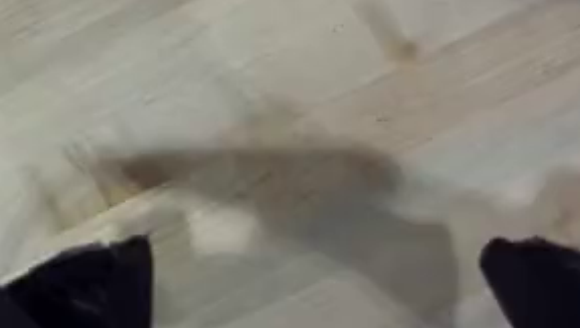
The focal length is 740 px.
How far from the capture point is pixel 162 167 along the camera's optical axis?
1.421 feet

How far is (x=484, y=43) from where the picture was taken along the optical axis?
46.1 cm

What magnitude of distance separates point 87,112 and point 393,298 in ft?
0.689

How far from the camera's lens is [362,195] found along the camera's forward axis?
44.5 cm

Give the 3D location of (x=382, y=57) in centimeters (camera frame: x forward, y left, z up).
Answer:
(45.3, -5.2, 6.2)

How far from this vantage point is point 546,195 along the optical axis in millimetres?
457

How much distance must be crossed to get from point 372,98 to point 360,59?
0.024m

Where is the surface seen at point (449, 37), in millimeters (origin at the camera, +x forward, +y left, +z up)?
(459, -90, 73)

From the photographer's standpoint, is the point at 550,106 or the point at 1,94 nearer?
the point at 1,94

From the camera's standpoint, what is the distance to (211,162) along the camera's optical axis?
0.437 meters

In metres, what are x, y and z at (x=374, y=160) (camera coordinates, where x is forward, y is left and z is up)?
(0.448, -0.048, 0.001)

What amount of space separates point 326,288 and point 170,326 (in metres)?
0.094

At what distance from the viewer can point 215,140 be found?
0.438 meters

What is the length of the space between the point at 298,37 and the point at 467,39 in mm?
98

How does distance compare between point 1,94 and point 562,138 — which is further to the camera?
point 562,138

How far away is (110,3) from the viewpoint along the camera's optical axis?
0.438m

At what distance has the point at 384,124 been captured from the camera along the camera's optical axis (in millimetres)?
450

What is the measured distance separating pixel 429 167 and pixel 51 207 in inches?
8.80

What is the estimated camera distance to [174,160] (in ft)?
1.425

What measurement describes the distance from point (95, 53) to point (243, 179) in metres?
0.117
